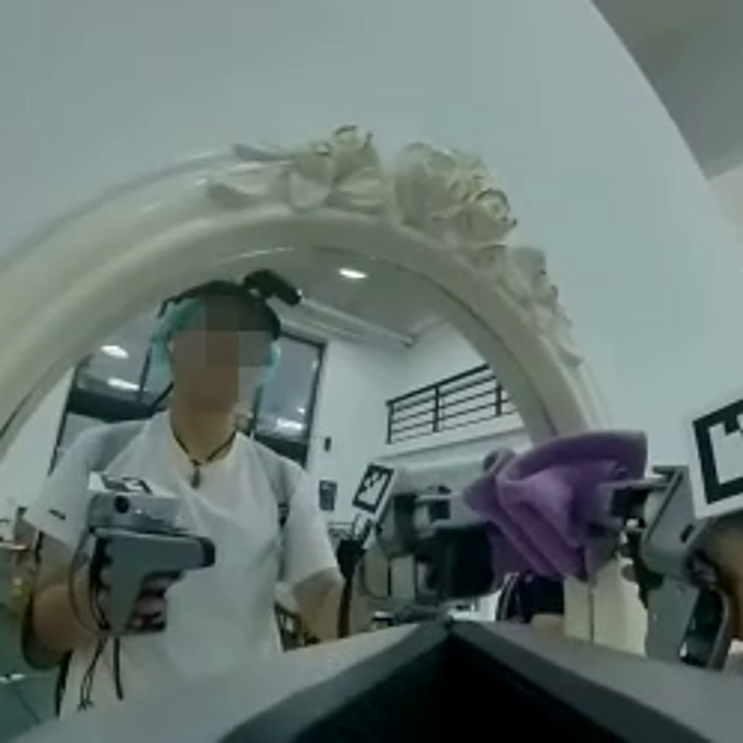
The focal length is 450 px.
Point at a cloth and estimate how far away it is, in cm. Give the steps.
Position in the image: (538, 496)
Endpoints: (502, 547), (645, 454)
Size in the image = √((645 - 502)² + (547 - 454)²) = 171 px
Real size ≈ 13.3 cm
Distance = focal length · real size / size in the image = 450 · 13.3 / 171 = 35.0 cm
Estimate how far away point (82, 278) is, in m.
0.166
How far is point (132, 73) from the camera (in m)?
0.191
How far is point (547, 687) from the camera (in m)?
0.074
